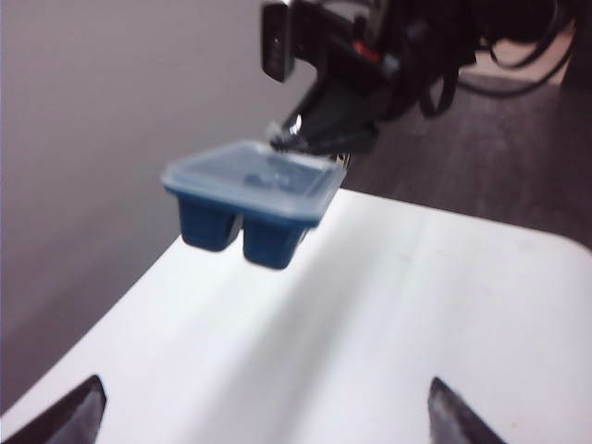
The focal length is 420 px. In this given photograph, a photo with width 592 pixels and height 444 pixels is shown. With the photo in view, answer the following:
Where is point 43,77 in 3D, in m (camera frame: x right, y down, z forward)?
(-0.390, -0.219, 0.631)

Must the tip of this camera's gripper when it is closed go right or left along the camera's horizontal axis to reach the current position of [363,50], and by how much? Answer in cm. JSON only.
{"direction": "right", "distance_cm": 4.8}

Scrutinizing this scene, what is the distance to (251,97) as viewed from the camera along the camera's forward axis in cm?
120.6

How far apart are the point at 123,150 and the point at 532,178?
1.897m

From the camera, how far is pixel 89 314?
32.84 inches

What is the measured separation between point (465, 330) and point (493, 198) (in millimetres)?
1689

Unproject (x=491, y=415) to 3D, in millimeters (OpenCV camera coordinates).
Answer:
(139, 143, 313)

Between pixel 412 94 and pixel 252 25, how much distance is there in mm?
967

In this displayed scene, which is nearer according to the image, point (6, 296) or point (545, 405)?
point (545, 405)

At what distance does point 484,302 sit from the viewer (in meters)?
0.406

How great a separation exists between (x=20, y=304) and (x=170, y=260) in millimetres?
404

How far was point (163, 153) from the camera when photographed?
3.028 feet

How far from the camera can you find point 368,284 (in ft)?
1.398

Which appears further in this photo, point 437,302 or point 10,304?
point 10,304

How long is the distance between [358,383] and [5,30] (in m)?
0.633

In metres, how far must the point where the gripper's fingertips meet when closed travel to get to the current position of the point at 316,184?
0.132

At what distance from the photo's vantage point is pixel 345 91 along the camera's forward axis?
28.4 centimetres

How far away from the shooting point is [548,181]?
2.019 meters

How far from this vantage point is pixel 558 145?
2.330 m

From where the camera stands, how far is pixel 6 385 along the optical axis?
69.3cm

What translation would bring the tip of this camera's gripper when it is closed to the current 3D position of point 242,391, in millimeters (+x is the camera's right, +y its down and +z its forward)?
(-38, 93, 233)

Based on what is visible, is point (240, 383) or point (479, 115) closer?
point (240, 383)

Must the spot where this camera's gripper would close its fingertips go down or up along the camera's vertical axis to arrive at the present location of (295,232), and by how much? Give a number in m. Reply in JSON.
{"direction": "up", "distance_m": 0.034}

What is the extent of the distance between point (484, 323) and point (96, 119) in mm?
692

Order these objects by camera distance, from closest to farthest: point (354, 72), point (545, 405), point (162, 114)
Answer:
point (354, 72) → point (545, 405) → point (162, 114)

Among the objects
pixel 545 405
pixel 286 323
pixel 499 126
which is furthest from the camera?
pixel 499 126

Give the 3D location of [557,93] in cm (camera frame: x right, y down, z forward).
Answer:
(180.5, -92.1, 300.5)
